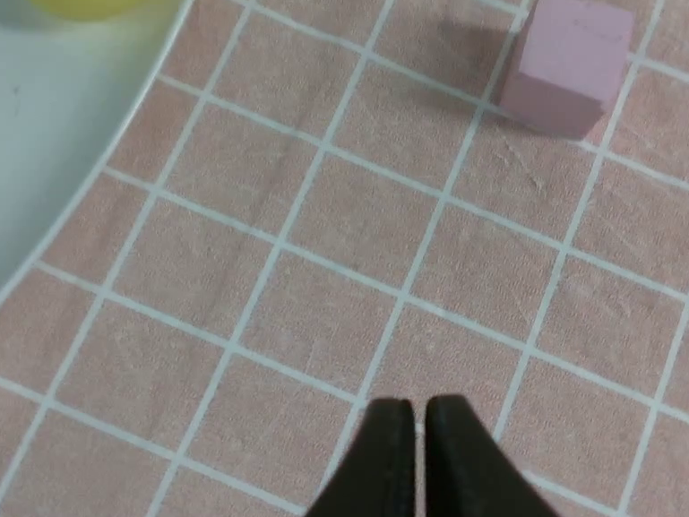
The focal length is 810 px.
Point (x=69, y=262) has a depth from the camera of 29 cm.
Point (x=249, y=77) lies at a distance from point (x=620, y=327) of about 16 cm.
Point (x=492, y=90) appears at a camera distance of 31 cm.
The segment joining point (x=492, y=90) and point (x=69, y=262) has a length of 17 cm.
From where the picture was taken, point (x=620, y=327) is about 29 cm away.
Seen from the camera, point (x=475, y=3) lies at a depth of 31 cm.
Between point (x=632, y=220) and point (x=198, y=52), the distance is 17 cm.
